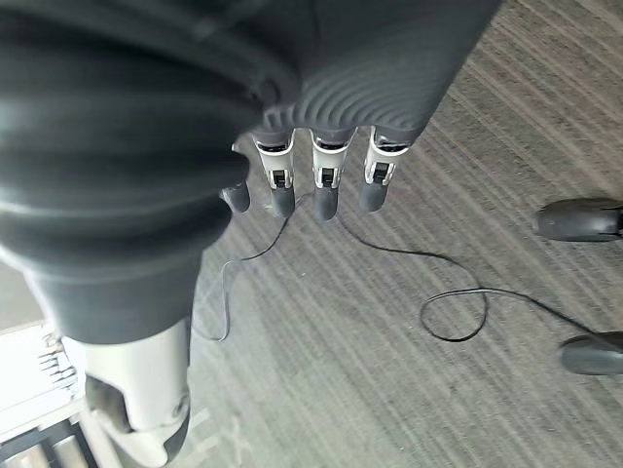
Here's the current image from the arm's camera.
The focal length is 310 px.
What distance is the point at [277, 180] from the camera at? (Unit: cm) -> 16.8 centimetres
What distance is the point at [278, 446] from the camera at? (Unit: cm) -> 106.9 centimetres
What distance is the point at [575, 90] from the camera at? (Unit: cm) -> 45.6 centimetres
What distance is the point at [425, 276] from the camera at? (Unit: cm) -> 63.0 centimetres
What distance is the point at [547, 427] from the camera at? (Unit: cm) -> 55.1 centimetres
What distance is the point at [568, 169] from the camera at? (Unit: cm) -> 47.6 centimetres
